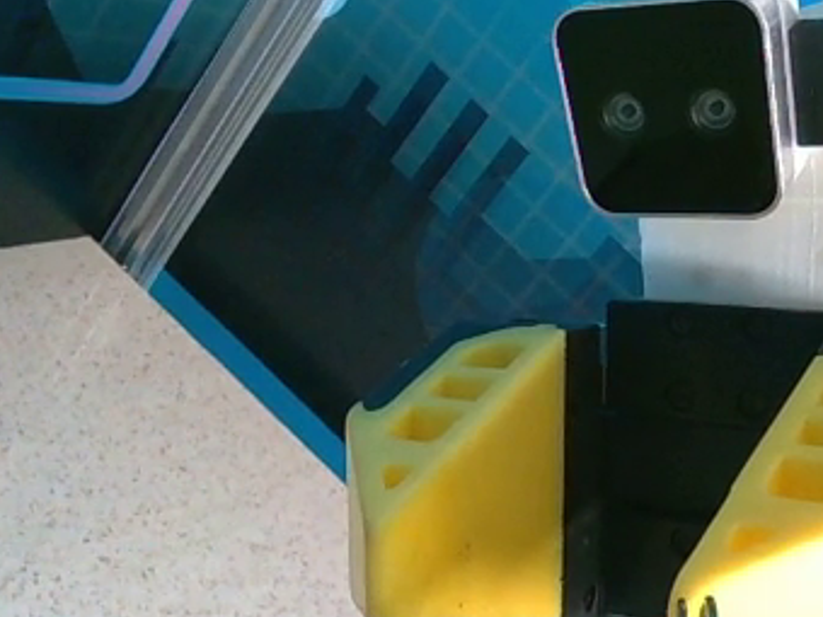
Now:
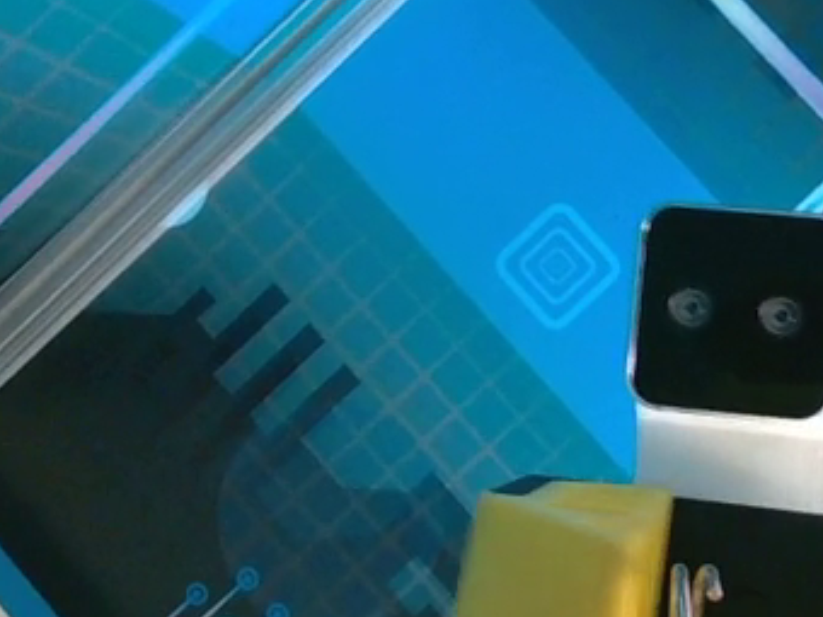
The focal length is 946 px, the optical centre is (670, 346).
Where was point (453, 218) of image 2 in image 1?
out of view
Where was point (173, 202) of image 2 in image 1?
out of view
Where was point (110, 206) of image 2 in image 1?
[266, 4]
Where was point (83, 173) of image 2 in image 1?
out of view
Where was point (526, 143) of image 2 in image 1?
out of view
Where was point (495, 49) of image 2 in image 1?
out of view
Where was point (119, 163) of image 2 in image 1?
out of view
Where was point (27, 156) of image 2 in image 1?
out of view
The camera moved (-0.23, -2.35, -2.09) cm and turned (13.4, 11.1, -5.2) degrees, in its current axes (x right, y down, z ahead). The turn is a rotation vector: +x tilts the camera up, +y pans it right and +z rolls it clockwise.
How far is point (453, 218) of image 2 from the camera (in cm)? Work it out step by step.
Same point in image 1: out of view, so can't triangulate
Estimated depth ~ 72.2 cm
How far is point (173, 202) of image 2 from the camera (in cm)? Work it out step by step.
Same point in image 1: out of view, so can't triangulate
Estimated depth ~ 72.4 cm
